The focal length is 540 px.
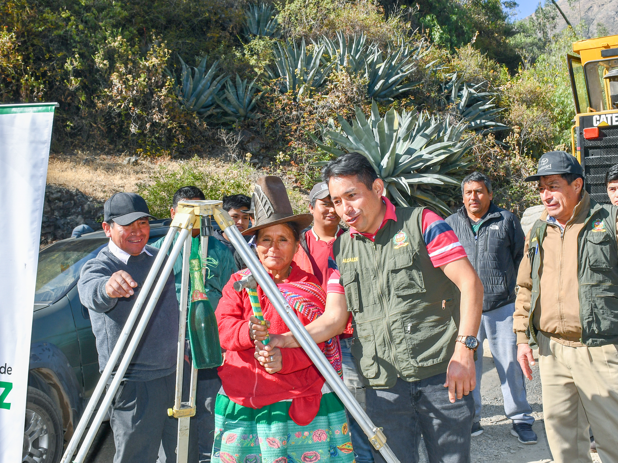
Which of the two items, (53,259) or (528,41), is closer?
(53,259)

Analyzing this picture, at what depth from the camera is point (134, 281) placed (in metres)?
2.37

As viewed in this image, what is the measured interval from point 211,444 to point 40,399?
3.77ft

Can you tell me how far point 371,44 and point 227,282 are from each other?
12000mm

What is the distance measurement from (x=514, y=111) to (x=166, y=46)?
356 inches

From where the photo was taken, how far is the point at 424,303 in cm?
243

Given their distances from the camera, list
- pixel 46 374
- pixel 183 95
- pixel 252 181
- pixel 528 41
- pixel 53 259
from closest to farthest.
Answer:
pixel 46 374, pixel 53 259, pixel 252 181, pixel 183 95, pixel 528 41

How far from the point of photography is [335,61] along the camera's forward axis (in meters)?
11.8

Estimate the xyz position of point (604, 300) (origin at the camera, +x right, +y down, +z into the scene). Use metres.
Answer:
(1.54, 0.36, 2.82)

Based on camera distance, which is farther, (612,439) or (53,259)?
(53,259)

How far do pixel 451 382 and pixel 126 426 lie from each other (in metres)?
1.65

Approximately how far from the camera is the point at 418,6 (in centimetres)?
1863

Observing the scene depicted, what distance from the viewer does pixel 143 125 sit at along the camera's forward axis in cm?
1192

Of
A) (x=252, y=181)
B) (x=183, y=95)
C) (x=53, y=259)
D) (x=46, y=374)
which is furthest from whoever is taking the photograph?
(x=183, y=95)

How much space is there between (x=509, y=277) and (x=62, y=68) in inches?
444

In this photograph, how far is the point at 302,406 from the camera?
7.78 feet

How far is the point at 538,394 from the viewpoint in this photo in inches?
188

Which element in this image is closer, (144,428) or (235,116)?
(144,428)

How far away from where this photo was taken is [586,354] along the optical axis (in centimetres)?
288

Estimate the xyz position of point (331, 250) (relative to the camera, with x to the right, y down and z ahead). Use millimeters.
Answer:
(126, 106, 2989)

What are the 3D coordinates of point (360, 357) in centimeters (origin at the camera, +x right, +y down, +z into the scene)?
(25, 61, 259)

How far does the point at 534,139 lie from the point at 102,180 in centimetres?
1033

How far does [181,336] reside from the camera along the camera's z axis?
2.19 meters
